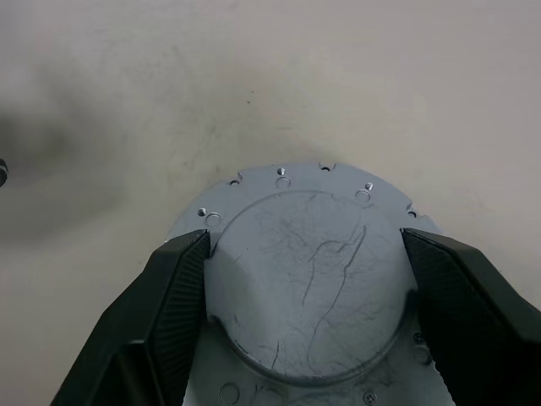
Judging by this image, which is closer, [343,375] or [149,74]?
[343,375]

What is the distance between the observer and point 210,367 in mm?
79

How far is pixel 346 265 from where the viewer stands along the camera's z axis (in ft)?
0.293

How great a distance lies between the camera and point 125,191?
147 millimetres

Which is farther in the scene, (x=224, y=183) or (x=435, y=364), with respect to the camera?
(x=224, y=183)

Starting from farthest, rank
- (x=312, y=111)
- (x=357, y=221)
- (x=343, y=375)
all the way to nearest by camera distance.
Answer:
(x=312, y=111)
(x=357, y=221)
(x=343, y=375)

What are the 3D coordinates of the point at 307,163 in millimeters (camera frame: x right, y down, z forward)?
(13, -14, 112)

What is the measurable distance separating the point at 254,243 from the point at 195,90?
11.5 centimetres

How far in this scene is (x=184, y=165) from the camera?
15.5cm

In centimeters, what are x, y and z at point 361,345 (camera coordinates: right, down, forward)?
(2.2, 3.3, 7.9)

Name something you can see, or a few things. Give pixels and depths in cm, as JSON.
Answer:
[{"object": "lid", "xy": [309, 271], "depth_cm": 8.9}]

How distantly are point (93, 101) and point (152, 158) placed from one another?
0.053m

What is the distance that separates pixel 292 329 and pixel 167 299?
3.2cm

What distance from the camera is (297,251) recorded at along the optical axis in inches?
3.60

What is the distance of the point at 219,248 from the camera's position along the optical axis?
0.306 feet

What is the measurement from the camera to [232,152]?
0.158 m

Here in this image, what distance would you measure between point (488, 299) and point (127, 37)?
0.723 ft

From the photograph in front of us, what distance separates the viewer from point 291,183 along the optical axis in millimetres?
107
